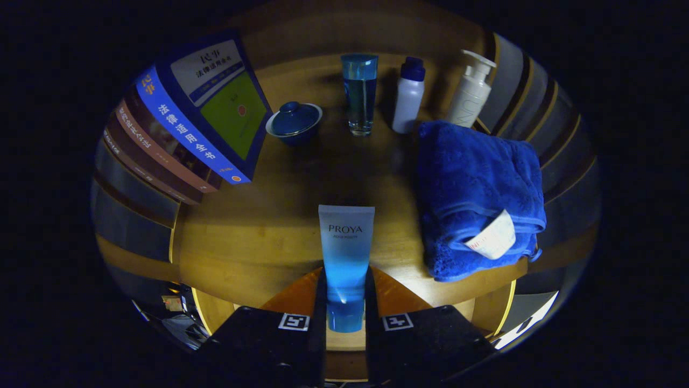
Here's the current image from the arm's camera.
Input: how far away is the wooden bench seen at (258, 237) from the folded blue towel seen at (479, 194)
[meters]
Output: 0.216 meters
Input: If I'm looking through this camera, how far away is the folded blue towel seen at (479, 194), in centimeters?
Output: 10.4 centimeters
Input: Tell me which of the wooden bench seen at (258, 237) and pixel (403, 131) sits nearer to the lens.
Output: The wooden bench seen at (258, 237)
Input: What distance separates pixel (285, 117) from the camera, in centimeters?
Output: 19.3 centimeters
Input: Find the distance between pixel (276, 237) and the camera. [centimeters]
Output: 17.5 centimeters
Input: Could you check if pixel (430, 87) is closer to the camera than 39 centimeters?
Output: Yes
